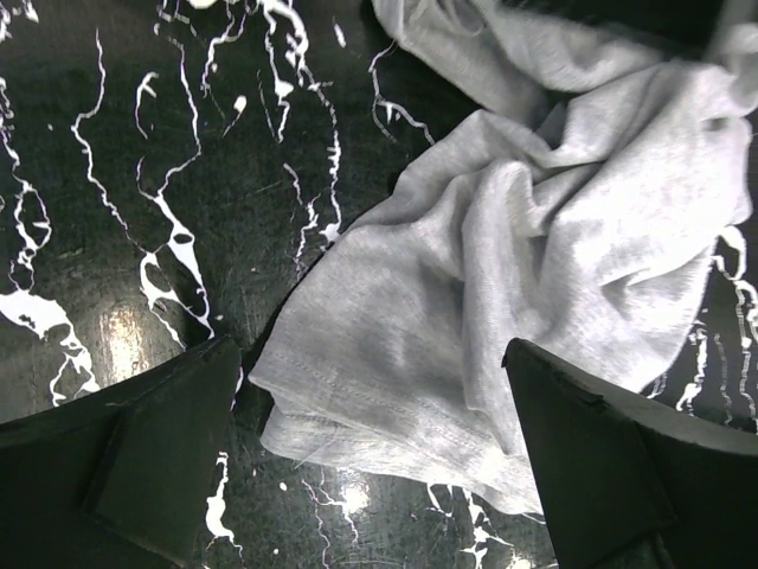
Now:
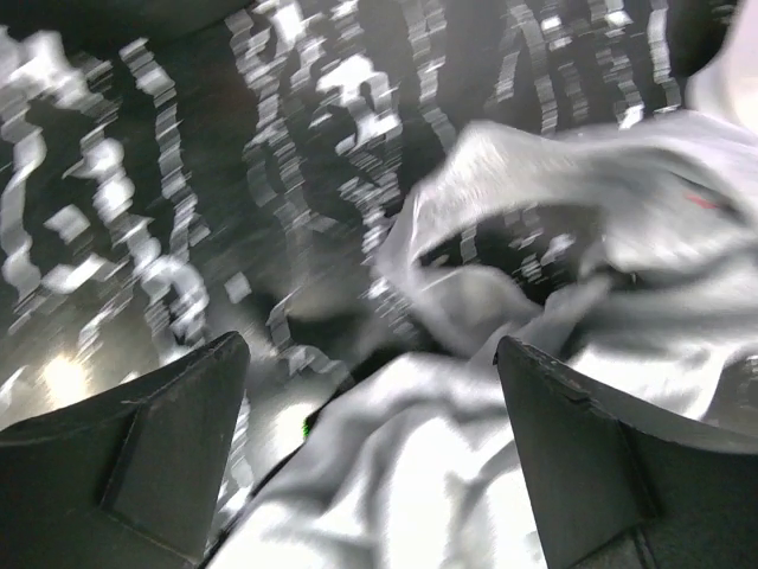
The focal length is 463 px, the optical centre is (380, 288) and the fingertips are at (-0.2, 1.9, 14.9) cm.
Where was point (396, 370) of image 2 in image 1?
[471, 128]
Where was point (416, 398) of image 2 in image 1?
[495, 154]
